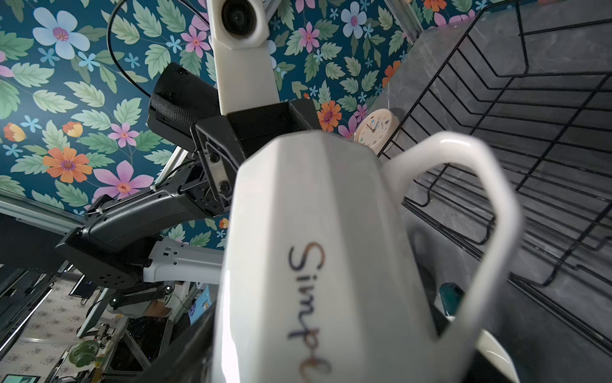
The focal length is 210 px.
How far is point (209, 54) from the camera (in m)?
0.565
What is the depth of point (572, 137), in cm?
28.7
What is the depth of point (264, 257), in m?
0.062
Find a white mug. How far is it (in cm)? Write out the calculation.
Location: (309, 206)
Opposite edges: (224, 257), (510, 257)
Size in the image = 510 − 224 = 286 px
Physical size ≈ 8.4 cm
Distance from the camera = focal length × physical size / size in the image = 210 × 8.4 / 286 = 6.2 cm
